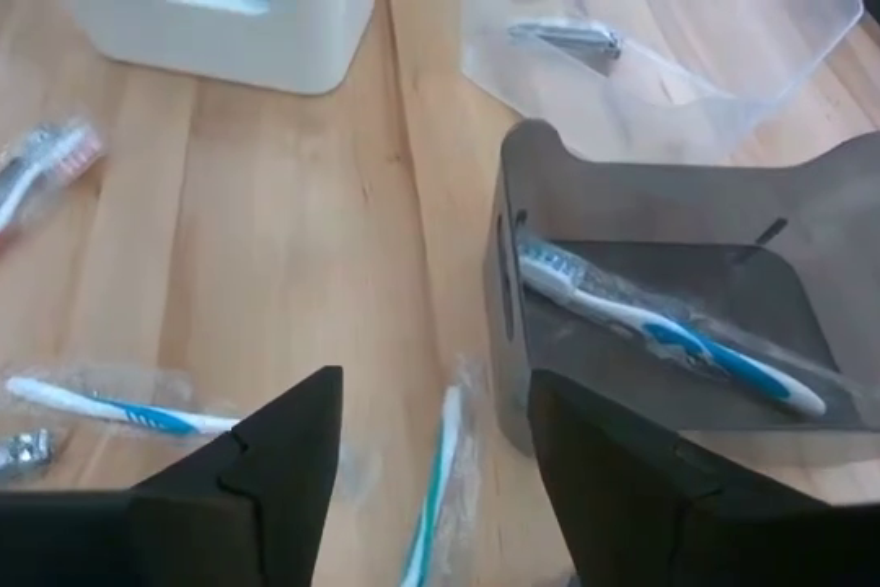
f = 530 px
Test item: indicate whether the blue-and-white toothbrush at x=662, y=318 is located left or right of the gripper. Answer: right
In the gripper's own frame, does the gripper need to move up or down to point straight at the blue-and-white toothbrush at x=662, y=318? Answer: down
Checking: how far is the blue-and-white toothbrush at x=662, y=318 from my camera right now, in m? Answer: approx. 0.258 m
